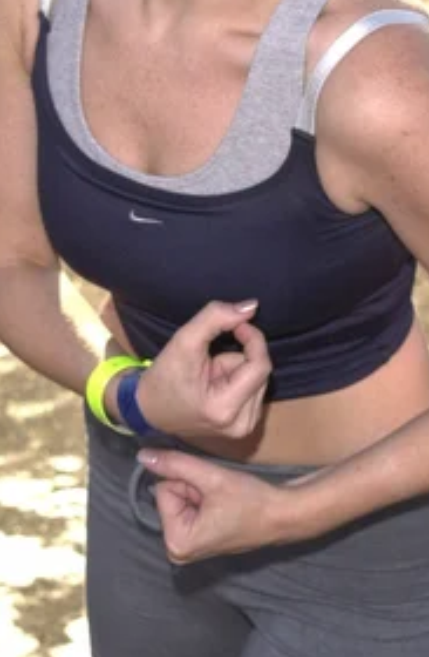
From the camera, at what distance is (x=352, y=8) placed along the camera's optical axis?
106 inches

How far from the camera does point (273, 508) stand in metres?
2.69

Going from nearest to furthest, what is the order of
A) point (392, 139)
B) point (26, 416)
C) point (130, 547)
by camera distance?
1. point (392, 139)
2. point (130, 547)
3. point (26, 416)

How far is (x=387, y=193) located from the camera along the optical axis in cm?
264

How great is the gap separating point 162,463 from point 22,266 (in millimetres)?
454

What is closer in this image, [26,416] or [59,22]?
[59,22]

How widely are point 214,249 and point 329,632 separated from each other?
478mm

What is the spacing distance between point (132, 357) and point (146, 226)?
21 centimetres

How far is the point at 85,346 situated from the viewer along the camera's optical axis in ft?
9.65

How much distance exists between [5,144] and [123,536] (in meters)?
0.49

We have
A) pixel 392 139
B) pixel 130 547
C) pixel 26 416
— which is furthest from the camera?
pixel 26 416

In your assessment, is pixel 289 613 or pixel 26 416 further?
pixel 26 416

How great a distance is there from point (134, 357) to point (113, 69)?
0.33 metres

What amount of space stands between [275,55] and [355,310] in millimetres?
332

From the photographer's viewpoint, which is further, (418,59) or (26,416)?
(26,416)

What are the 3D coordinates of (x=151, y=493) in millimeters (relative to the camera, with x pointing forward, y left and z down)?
(3005, 74, 194)

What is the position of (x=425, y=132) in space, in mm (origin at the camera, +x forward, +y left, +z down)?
(2577, -214, -199)

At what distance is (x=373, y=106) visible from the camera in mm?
2580

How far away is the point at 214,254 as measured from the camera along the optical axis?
2.72m

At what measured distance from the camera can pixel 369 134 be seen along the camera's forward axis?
259 cm

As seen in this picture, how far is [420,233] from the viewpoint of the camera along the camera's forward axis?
2.67m

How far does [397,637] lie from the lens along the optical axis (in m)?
2.89

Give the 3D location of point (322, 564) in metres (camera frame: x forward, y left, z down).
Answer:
(2.91, -0.12, 0.27)
